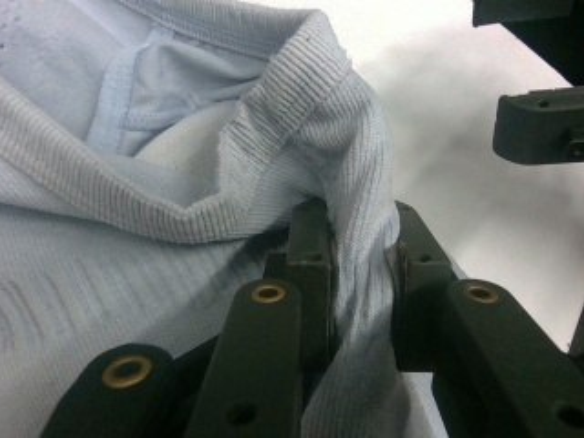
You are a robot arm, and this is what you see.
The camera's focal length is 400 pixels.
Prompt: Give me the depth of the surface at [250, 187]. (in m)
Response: It's roughly 0.123 m from the lens.

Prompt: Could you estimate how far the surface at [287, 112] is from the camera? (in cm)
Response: The surface at [287, 112] sits about 10.0 cm away.

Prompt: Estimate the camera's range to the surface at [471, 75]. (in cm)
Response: 26.4 cm from the camera.

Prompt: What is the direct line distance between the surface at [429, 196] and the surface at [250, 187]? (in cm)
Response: Roughly 12.0 cm in a straight line.

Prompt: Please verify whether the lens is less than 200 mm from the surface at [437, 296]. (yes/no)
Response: yes

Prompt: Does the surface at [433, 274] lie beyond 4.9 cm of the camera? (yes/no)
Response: yes

